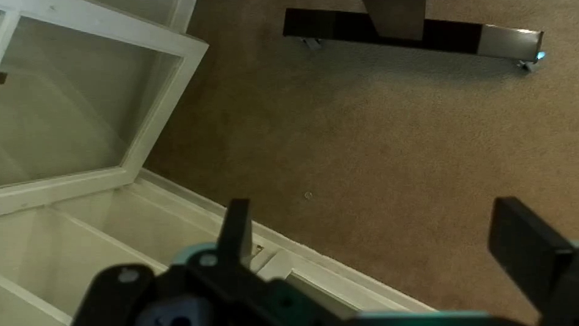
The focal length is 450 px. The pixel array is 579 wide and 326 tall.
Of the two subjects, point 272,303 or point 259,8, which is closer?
point 272,303

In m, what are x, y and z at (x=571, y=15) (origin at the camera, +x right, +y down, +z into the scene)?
(0.563, -0.294, 0.889)

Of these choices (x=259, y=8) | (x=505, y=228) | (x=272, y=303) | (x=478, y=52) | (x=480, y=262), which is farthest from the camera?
(x=259, y=8)

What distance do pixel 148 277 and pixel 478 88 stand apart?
3.209 ft

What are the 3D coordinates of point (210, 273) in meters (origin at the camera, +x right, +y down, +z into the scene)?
(-0.019, 0.027, 0.109)

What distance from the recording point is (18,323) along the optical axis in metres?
0.662

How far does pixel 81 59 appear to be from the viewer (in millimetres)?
829

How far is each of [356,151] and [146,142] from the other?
53.0 cm

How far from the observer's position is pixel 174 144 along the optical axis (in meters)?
1.211

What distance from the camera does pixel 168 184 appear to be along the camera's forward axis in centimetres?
119.3

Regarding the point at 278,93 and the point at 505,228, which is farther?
the point at 278,93

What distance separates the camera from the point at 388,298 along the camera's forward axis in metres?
1.032

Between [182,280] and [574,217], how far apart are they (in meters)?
1.024

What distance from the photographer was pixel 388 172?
1.035 metres

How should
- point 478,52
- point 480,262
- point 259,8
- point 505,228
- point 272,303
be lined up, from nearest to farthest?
point 272,303 < point 505,228 < point 478,52 < point 480,262 < point 259,8

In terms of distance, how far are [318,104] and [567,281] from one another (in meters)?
0.985

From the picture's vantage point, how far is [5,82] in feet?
2.360

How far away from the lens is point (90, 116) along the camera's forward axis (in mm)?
937

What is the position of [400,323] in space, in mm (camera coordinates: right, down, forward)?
(24, 34, 96)

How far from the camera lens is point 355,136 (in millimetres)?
1051

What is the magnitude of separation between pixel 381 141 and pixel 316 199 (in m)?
0.212

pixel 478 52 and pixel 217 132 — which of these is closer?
pixel 478 52

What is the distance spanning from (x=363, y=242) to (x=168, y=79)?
24.03 inches
